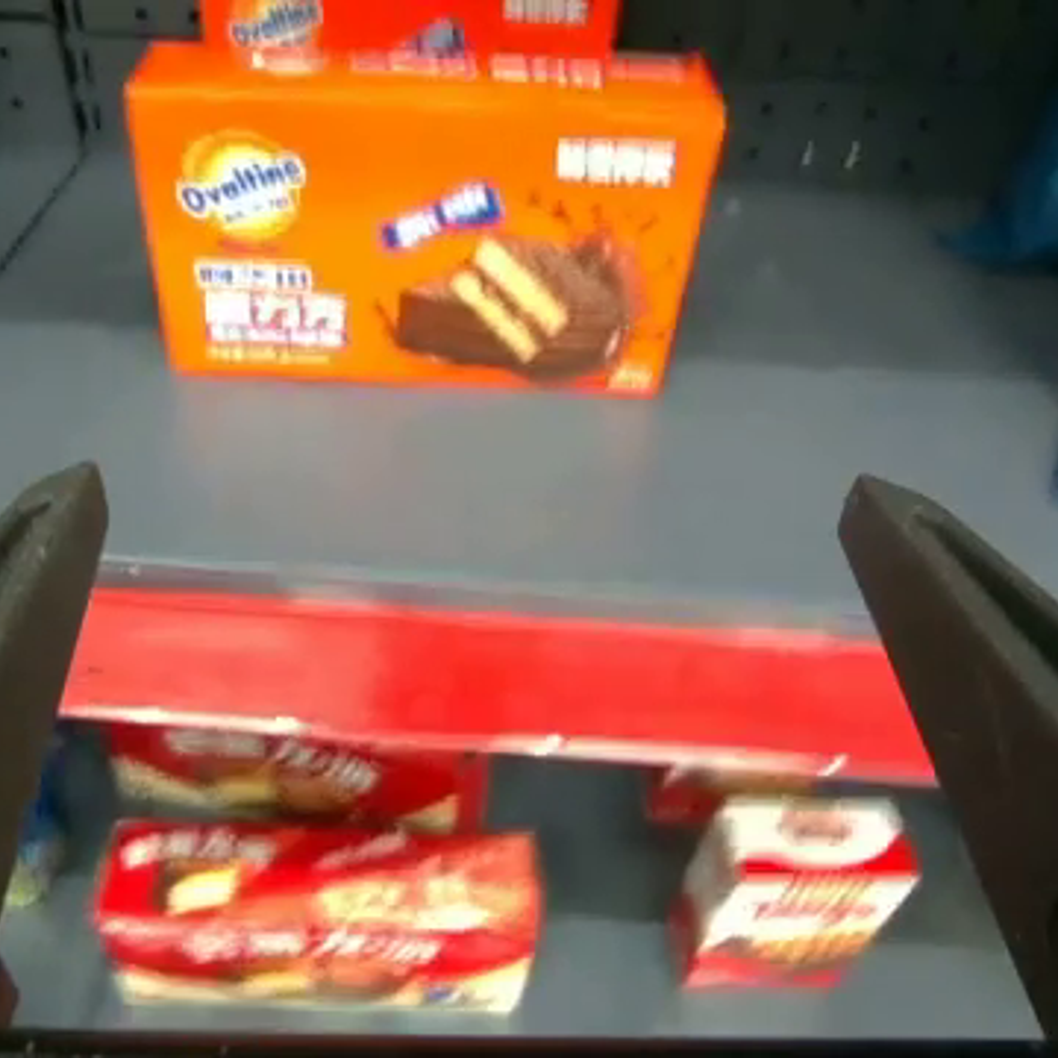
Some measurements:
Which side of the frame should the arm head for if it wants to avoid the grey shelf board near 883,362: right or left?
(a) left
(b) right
(a)
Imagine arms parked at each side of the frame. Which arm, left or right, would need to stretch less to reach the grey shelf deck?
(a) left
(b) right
(b)
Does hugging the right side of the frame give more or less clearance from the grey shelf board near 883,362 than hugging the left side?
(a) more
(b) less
(b)
